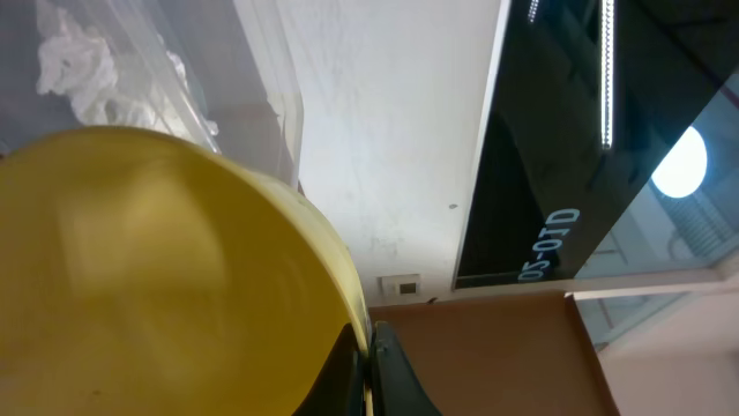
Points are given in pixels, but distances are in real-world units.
What's the as-the-crow-flies distance from the point at column 708, row 43 to the point at column 449, row 290? Reply in plain English.
It's about 0.899 meters.

What's the as-the-crow-flies distance from the point at column 693, row 101 to the point at column 128, row 27? Reply in plain English.
It's about 0.976 meters.

What's the as-the-crow-flies distance from the point at column 539, row 91 to the point at column 462, row 295? Reply in plain English.
It's about 0.811 meters.

Check the photo: how much farther is the point at column 462, row 295 than the point at column 128, row 27? Reply in plain English.
The gap is 1.091 meters.

whats closer to the camera the point at column 708, row 43 or the point at column 449, row 290
Reply in plain English.
the point at column 708, row 43

i need the depth for the point at column 689, row 84
Reply in plain English.
0.728 meters from the camera.

In this picture, how far from the camera is the point at column 693, row 101? Reply in plain English.
I'd estimate 0.761 meters.

depth of the point at column 539, row 91
Reply in plain English.
Somewhere near 0.704 meters.

